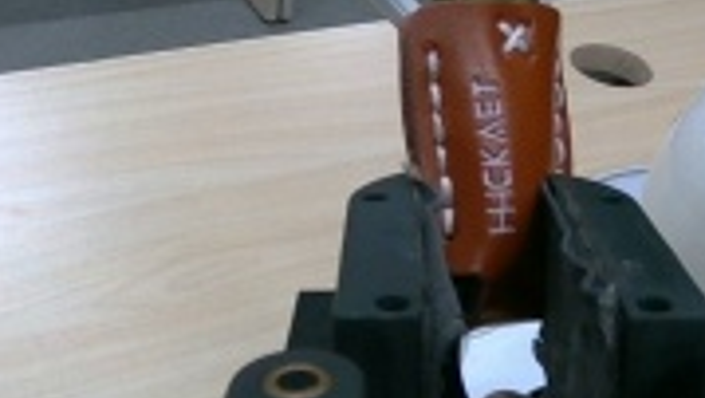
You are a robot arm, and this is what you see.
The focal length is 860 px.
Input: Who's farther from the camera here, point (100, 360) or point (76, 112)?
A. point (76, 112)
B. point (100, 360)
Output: A
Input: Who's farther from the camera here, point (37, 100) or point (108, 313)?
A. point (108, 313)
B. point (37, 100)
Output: B
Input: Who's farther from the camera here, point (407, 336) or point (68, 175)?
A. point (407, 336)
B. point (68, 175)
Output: B
